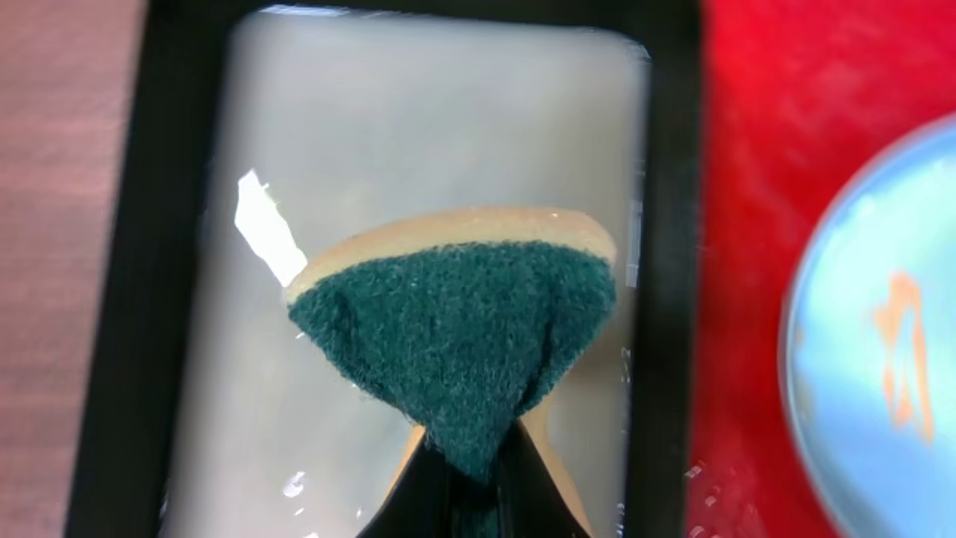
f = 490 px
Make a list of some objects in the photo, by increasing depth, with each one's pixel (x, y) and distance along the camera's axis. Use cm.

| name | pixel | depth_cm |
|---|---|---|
| black tray | [118, 489] | 16.7 |
| light blue plate | [868, 336] | 18.3 |
| red cloth | [801, 94] | 19.3 |

